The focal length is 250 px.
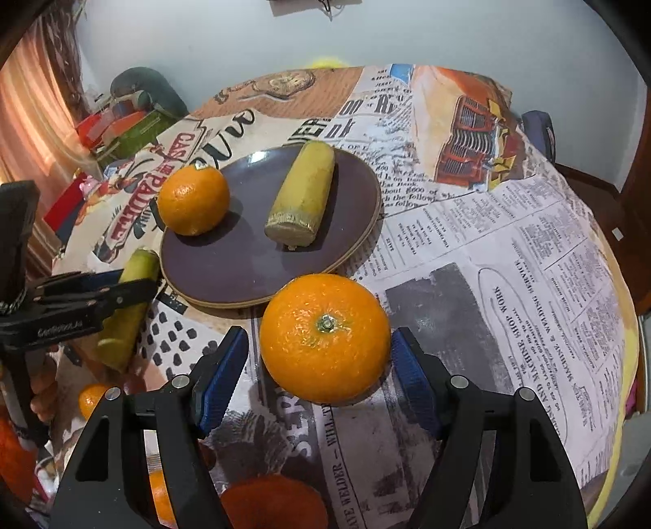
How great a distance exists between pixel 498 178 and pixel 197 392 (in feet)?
0.92

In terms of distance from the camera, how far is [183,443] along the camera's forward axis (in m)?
0.05

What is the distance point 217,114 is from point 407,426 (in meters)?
0.54

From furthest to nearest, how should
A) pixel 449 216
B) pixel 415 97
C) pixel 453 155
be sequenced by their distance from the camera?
pixel 415 97, pixel 453 155, pixel 449 216

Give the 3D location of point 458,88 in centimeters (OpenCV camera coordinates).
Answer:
(22.8, -29.4, 28.1)

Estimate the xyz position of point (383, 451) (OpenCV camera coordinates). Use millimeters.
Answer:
(32, 90, 97)

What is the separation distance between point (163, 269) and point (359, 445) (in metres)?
0.18

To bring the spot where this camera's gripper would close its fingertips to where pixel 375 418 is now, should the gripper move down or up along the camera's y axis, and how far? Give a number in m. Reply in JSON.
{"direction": "down", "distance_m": 0.039}

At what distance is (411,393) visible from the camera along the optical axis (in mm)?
81

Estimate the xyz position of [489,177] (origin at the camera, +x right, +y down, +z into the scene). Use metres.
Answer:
(0.167, -0.090, 0.192)

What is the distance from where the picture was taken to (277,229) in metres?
0.16

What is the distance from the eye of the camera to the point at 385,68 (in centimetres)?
37.9

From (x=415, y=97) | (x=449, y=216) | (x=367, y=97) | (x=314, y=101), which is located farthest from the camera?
(x=314, y=101)

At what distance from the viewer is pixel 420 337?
131 millimetres

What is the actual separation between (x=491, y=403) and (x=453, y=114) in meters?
0.34

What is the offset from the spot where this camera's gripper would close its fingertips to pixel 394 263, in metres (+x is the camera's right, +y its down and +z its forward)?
(0.050, -0.041, 0.033)

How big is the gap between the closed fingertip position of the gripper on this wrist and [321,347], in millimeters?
34

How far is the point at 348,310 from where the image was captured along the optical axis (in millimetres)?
103

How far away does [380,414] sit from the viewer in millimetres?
111

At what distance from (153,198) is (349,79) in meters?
0.42

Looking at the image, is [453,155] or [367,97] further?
[367,97]

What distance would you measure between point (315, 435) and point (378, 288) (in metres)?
0.10

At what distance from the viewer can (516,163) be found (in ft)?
0.65

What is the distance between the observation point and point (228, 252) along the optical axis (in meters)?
0.19

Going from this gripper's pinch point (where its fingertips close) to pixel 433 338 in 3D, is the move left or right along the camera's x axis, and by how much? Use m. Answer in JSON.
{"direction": "right", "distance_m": 0.065}

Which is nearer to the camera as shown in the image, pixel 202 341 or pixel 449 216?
pixel 202 341

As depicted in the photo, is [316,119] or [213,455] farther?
[316,119]
